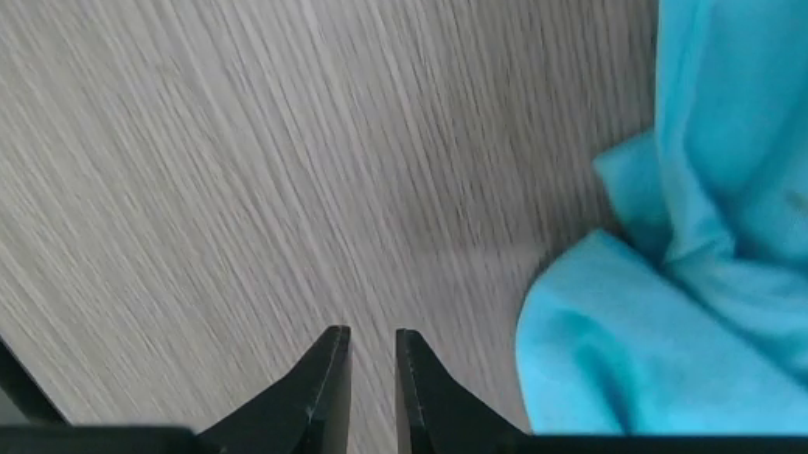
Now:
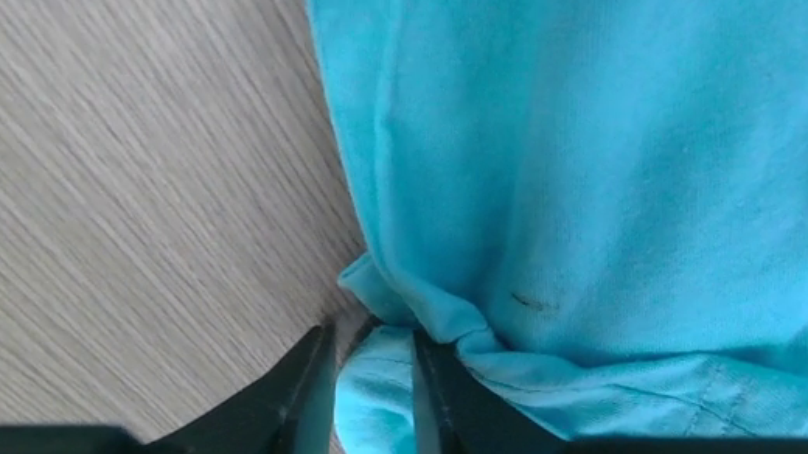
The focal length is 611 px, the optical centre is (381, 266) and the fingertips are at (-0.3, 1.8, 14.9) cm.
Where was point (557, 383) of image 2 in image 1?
[798, 301]
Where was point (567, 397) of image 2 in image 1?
[797, 320]
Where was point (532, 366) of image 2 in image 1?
[778, 279]
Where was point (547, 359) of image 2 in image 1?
[790, 275]
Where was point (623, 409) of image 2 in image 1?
out of view
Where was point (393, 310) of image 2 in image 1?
[639, 205]
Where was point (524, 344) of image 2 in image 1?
[773, 255]
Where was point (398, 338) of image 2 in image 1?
[609, 246]
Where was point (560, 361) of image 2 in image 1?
[801, 279]
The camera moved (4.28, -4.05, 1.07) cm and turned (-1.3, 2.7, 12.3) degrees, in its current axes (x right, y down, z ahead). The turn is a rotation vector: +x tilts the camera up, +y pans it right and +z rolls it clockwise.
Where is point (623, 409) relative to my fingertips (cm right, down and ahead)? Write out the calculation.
Same point in image 1: out of view, so can't triangulate
Depth by eye ~ 13.2 cm
Right of the camera = (x - centre x) * depth / focal length = (623 - 381) * 13.2 / 611 = 5.2 cm
Down from the camera = (y - centre y) * depth / focal length = (409 - 266) * 13.2 / 611 = 3.1 cm
Offset = (right, down, depth) - fingertips = (5.2, 3.1, 13.2) - (-0.3, 1.8, 14.9) = (5.5, 1.3, -1.7) cm
Between the fingers? no
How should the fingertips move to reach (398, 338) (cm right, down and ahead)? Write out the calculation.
Same point in image 1: (609, 246)
Lens distortion: small
Corrected for the turn = (609, 246) rotated by (1.3, -2.7, -12.3) degrees = (567, 188)
Disparity in x = 567 - 398 = 169 px
Pixels from centre = 567 - 381 = 186 px
Depth = (focal length * move right - pixels from centre * move ahead) / disparity = (611 * 4.28 - 186 * 1.07) / 169 = (2615.08 - 199.02) / 169 = 2416.06 / 169 = 14.3 cm
Right of the camera = (x - centre x) * depth / focal length = (398 - 381) * 14.3 / 611 = 0.4 cm
Down from the camera = (y - centre y) * depth / focal length = (338 - 266) * 14.3 / 611 = 1.7 cm
Offset = (right, down, depth) - fingertips = (0.4, 1.7, 14.3) - (-0.3, 1.8, 14.9) = (0.7, -0.1, -0.6) cm
Between the fingers? yes
